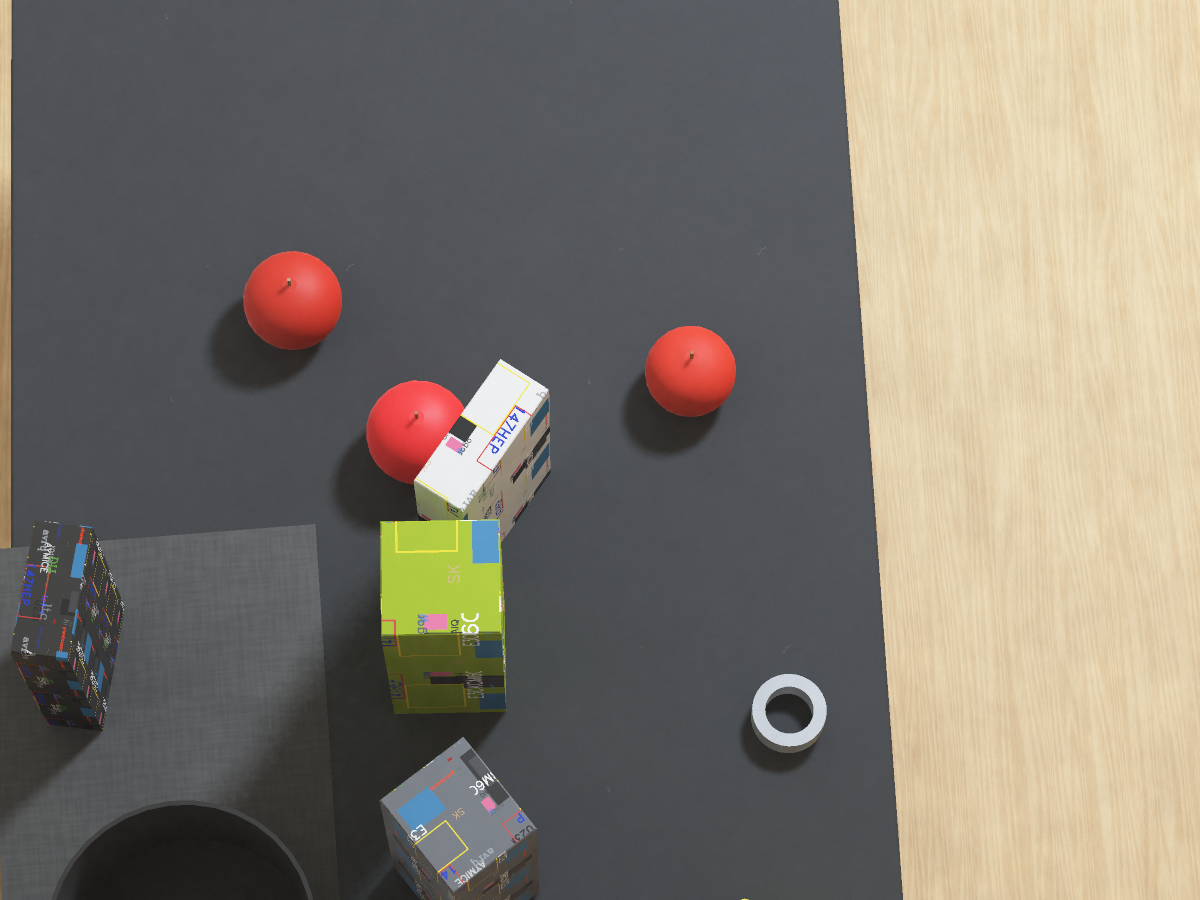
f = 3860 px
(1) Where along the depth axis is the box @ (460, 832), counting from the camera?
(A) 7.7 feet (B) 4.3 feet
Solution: (A) 7.7 feet
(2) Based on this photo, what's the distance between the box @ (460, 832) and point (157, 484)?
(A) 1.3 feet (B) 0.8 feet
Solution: (A) 1.3 feet
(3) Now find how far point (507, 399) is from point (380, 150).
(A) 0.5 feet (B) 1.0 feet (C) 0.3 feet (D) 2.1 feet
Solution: (B) 1.0 feet
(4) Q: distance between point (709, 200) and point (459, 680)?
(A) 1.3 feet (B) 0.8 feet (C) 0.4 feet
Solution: (A) 1.3 feet
